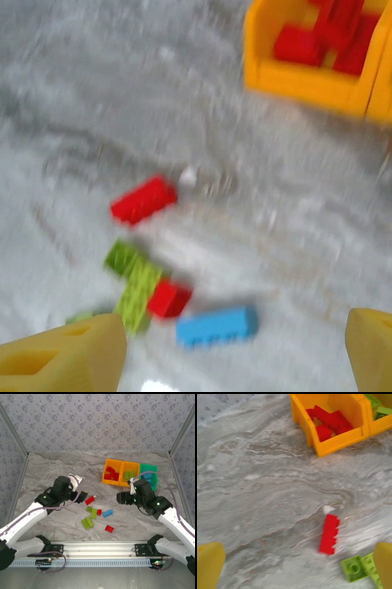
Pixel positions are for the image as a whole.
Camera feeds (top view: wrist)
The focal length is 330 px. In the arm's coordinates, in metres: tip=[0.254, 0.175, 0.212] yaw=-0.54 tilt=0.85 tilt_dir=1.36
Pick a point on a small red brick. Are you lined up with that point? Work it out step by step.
Small red brick: pixel (168, 297)
Going straight down, the gripper lands at: (320, 323)
Gap right in the picture ≈ -0.122 m
Gap up in the picture ≈ 0.025 m
Picture right, in the arm's axes = (cos(yaw), sin(yaw)) = (cos(-0.54), sin(-0.54)) = (0.858, -0.514)
Picture up, in the arm's axes = (-sin(yaw), cos(yaw)) = (0.514, 0.858)
Move = gap right × picture right + gap up × picture up = -0.122 × (0.858, -0.514) + 0.025 × (0.514, 0.858) = (-0.092, 0.084) m
Goal = tip + move = (0.254, 0.175) + (-0.092, 0.084) = (0.162, 0.259) m
Distance to move = √((-0.092)² + 0.084²) = 0.125 m
Lined up (within 0.02 m)? 0.125 ≥ 0.02, so no
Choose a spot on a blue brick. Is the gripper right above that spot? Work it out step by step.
Blue brick: pixel (215, 326)
Going straight down, the gripper lands at: (320, 323)
Gap right in the picture ≈ -0.079 m
Gap up in the picture ≈ -0.001 m
Picture right, in the arm's axes = (cos(yaw), sin(yaw)) = (cos(-0.54), sin(-0.54)) = (0.858, -0.514)
Picture up, in the arm's axes = (-sin(yaw), cos(yaw)) = (0.514, 0.858)
Move = gap right × picture right + gap up × picture up = -0.079 × (0.858, -0.514) + (-0.001) × (0.514, 0.858) = (-0.068, 0.040) m
Goal = tip + move = (0.254, 0.175) + (-0.068, 0.040) = (0.186, 0.215) m
Distance to move = √((-0.068)² + 0.040²) = 0.079 m
Lined up (within 0.02 m)? 0.079 ≥ 0.02, so no
